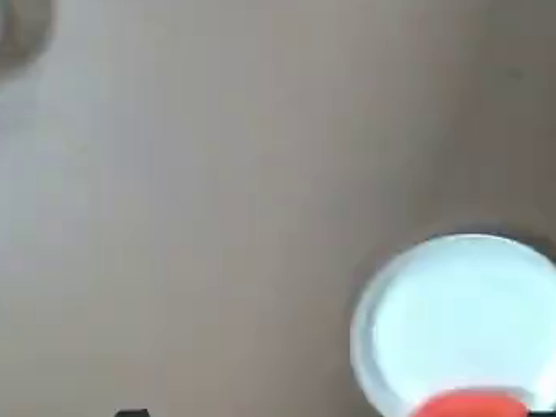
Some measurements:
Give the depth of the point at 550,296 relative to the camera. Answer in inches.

Approx. 19.0 in.

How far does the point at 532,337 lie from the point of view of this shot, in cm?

Approx. 49.5 cm.

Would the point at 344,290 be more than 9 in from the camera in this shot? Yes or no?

Yes.

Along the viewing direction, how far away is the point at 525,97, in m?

Approx. 0.460 m.

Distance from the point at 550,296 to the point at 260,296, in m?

Approx. 0.234 m.

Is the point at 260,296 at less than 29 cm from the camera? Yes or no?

No.

